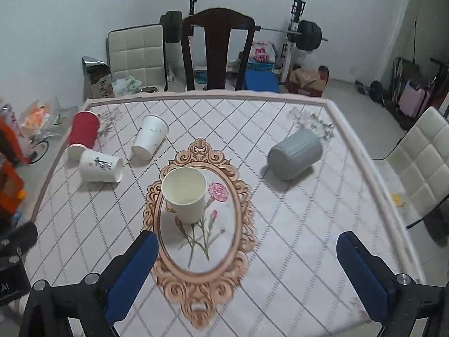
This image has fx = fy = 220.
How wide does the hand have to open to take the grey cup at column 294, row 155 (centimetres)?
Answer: About 7.5 centimeters
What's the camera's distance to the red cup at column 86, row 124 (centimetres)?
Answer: About 42.2 centimeters
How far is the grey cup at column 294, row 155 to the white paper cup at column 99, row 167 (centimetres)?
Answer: About 39.1 centimeters
